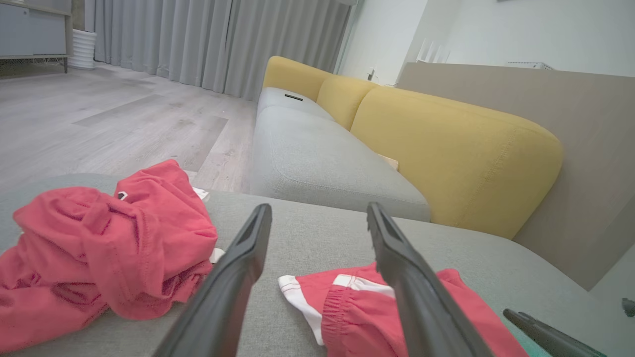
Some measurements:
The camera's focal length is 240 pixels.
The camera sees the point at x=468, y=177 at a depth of 754 millimeters.
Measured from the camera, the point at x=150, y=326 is 188 millimeters away.
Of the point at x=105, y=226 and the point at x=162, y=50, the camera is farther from the point at x=162, y=50.
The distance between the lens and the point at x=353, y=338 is 167 millimeters.
